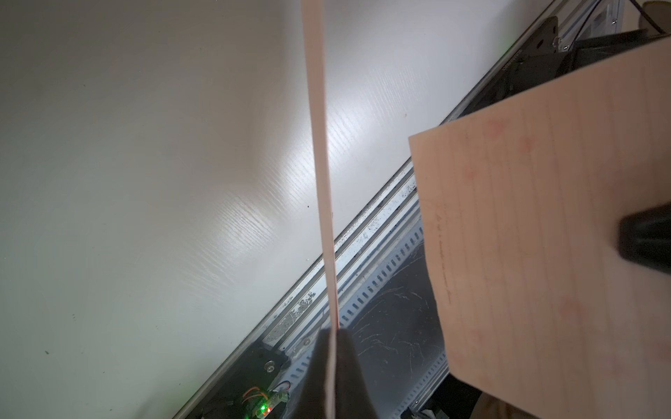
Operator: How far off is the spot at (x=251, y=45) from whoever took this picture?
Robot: 198 millimetres.
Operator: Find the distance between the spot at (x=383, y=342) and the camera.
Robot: 438 millimetres.
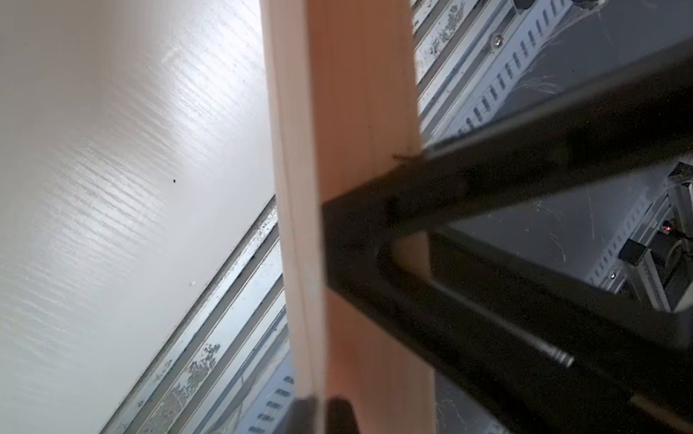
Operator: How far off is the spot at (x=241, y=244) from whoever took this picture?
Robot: 307 millimetres.
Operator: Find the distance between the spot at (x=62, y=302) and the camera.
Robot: 254 millimetres.
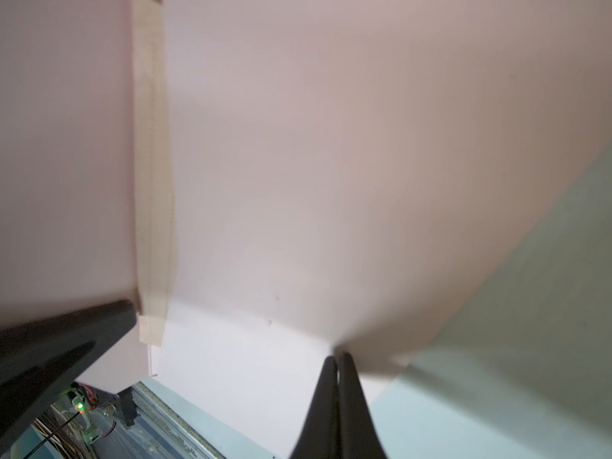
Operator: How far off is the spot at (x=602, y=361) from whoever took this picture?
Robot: 56 millimetres.
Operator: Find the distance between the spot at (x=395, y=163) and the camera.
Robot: 59 millimetres.
